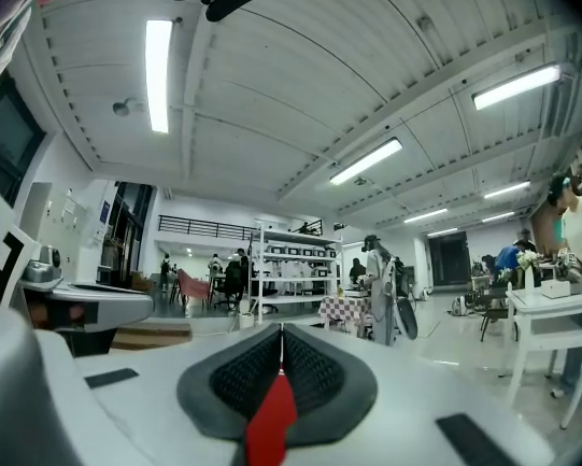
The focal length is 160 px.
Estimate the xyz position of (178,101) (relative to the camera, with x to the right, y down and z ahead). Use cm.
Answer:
(-129.0, -155.1, 133.6)

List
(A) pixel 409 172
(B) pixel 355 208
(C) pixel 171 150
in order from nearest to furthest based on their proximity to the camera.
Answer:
1. (C) pixel 171 150
2. (A) pixel 409 172
3. (B) pixel 355 208

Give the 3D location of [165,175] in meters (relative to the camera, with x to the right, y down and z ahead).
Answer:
(-2.341, -1.092, 2.461)

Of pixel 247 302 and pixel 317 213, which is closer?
pixel 247 302

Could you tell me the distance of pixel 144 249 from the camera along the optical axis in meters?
4.711

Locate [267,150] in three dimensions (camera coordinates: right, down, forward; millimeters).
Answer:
(-356, -1286, 2336)

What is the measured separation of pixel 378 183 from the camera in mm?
3150

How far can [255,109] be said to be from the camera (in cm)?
165.1

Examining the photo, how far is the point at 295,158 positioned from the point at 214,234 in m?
4.478

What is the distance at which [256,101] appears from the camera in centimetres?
154.9

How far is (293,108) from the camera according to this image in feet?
5.447

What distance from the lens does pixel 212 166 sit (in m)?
2.612

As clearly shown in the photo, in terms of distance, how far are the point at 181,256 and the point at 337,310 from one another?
20.010 ft

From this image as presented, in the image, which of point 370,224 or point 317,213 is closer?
point 317,213

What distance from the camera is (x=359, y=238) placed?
18.930 ft

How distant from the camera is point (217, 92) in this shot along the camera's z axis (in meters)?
1.363

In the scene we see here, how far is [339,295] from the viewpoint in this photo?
2.061m

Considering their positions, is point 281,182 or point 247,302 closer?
point 247,302

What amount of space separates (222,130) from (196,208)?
442.8 cm

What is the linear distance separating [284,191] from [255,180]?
64.5cm

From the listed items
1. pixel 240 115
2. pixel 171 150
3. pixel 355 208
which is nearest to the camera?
pixel 240 115

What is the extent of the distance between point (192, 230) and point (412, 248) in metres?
7.953

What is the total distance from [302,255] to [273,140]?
6.825 ft
